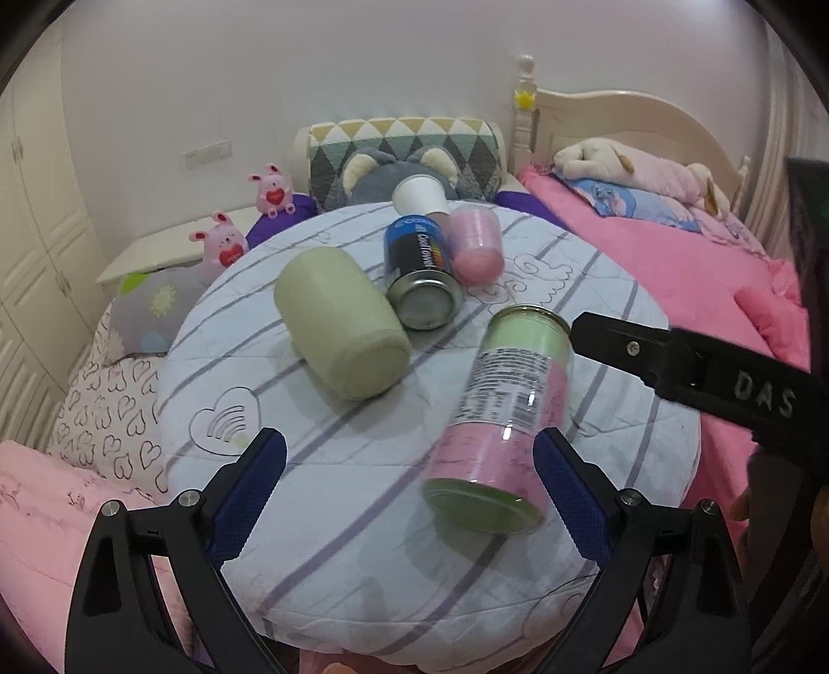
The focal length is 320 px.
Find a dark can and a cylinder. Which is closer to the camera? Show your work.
Dark can: pixel (424, 293), depth ≈ 24.5 cm
Cylinder: pixel (349, 335), depth ≈ 19.1 cm
Depths: 19.1 < 24.5
Closer: cylinder
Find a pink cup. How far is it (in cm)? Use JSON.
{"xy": [476, 244], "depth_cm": 28.9}
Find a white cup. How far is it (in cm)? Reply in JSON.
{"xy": [418, 195], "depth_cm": 36.8}
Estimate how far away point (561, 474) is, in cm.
8.7
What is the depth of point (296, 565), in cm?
13.9
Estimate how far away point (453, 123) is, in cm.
94.0
